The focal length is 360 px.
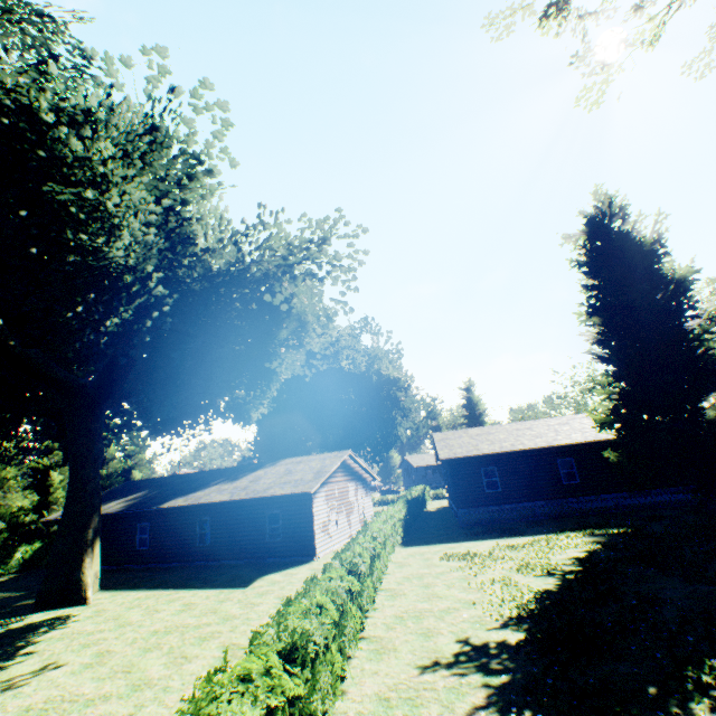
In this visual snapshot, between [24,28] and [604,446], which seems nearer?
[24,28]

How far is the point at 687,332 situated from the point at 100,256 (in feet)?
89.3

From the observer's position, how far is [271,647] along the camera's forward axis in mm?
5520

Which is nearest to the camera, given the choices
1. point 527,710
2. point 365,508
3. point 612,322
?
point 527,710

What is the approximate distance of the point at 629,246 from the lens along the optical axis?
71.2 feet

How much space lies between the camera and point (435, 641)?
29.0 ft

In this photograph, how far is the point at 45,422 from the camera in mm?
25984

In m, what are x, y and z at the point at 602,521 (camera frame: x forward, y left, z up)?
(20.42, -13.94, -9.35)

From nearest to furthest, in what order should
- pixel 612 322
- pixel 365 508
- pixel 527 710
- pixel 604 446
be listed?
1. pixel 527 710
2. pixel 612 322
3. pixel 604 446
4. pixel 365 508

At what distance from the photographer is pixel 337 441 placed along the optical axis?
42.8 meters

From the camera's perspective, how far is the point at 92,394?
17641mm

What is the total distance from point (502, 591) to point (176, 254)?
17.5 meters

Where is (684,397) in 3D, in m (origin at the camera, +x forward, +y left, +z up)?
(19.36, -17.64, -2.15)

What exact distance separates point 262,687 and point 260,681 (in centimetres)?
36

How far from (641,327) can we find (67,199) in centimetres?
2723

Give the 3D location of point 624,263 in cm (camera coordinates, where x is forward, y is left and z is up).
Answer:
(2217, -1652, 585)

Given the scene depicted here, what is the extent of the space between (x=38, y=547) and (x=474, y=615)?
3515cm

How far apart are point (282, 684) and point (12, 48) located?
86.1 feet

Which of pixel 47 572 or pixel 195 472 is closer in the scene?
pixel 47 572

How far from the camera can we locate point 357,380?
39.9 metres

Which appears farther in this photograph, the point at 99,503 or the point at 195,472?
the point at 195,472

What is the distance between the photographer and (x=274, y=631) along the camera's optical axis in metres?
5.79

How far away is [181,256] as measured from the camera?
57.3 feet
